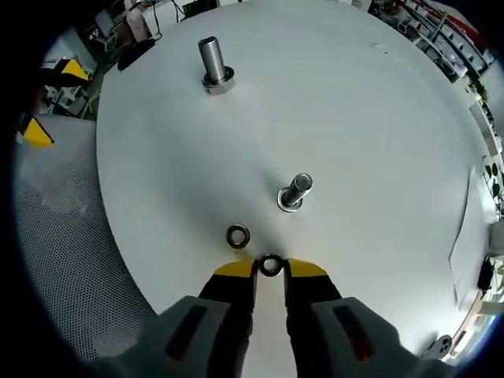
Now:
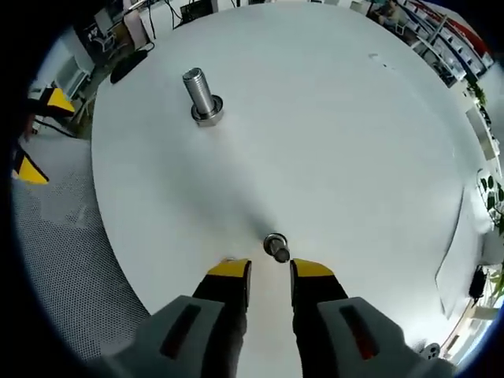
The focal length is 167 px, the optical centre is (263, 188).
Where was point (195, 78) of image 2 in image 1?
[210, 43]
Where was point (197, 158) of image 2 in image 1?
[206, 123]
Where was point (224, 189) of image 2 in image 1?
[233, 150]
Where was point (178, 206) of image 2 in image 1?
[183, 170]
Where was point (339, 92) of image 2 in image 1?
[345, 71]
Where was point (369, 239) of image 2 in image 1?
[386, 207]
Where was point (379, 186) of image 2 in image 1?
[391, 155]
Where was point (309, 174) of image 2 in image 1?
[322, 137]
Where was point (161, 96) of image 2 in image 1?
[170, 74]
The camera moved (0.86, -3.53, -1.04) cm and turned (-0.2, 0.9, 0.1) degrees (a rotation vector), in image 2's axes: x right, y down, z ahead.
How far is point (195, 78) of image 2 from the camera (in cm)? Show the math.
Same point in image 1: (210, 43)
Lens distortion: too large to triangulate
Depth: about 10.8 cm
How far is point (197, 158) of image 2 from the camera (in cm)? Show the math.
Same point in image 1: (206, 123)
Lens distortion: too large to triangulate
Depth: about 16.2 cm
